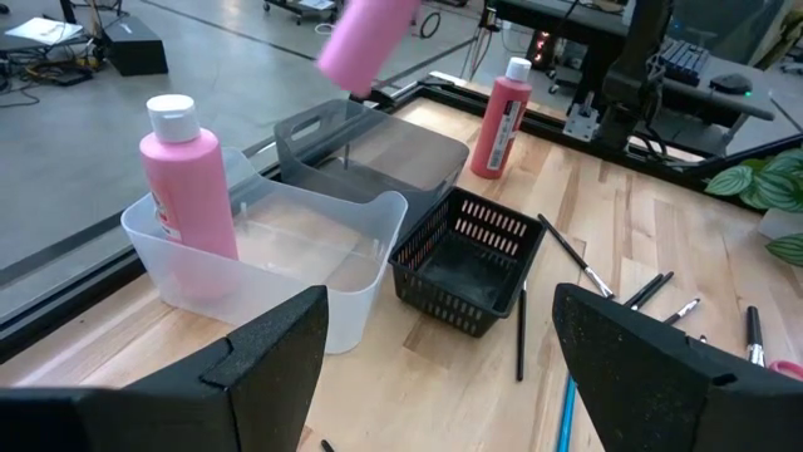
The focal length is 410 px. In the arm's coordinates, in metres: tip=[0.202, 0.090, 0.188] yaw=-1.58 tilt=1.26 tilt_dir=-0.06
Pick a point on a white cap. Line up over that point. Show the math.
White cap: pixel (171, 107)
Going straight down, the gripper lands: below the image
Gap right in the image ~ -0.153 m
Gap up in the image ~ 0.171 m
Image right, in the arm's axes = (cos(yaw), sin(yaw)) = (cos(-1.58), sin(-1.58)) = (-0.009, -1.000)
Image up, in the arm's axes = (-sin(yaw), cos(yaw)) = (1.000, -0.009)
Move = gap right * image right + gap up * image up = -0.153 * (-0.009, -1.000) + 0.171 * (1.000, -0.009) = (0.172, 0.151) m
Goal = tip + move = (0.202, 0.090) + (0.172, 0.151) = (0.374, 0.241) m
Length of the move = sqrt(0.172**2 + 0.151**2) = 0.229 m
Already lined up (within 0.02 m)? 0.229 >= 0.02, so no
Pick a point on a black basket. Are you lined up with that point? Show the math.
Black basket: pixel (461, 259)
Going straight down, the gripper lands: below the image
Gap right in the image ~ 0.081 m
Gap up in the image ~ 0.255 m
Image right, in the arm's axes = (cos(yaw), sin(yaw)) = (cos(-1.58), sin(-1.58)) = (-0.009, -1.000)
Image up, in the arm's axes = (-sin(yaw), cos(yaw)) = (1.000, -0.009)
Move = gap right * image right + gap up * image up = 0.081 * (-0.009, -1.000) + 0.255 * (1.000, -0.009) = (0.254, -0.083) m
Goal = tip + move = (0.202, 0.090) + (0.254, -0.083) = (0.456, 0.007) m
Length of the move = sqrt(0.254**2 + (-0.083)**2) = 0.267 m
Lined up (within 0.02 m)? 0.267 >= 0.02, so no
